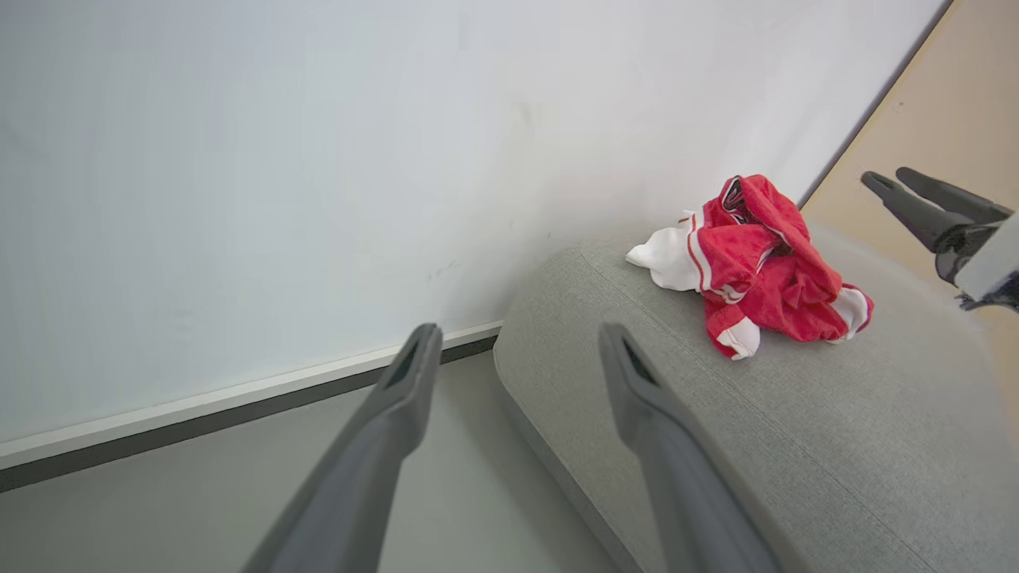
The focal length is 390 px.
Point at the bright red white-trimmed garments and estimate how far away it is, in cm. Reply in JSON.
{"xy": [764, 270], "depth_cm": 37.8}
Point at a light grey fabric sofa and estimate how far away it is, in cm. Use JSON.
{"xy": [796, 446], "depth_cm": 32.0}
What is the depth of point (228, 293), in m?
0.390
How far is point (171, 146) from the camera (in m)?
0.289
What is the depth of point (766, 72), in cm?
70.8
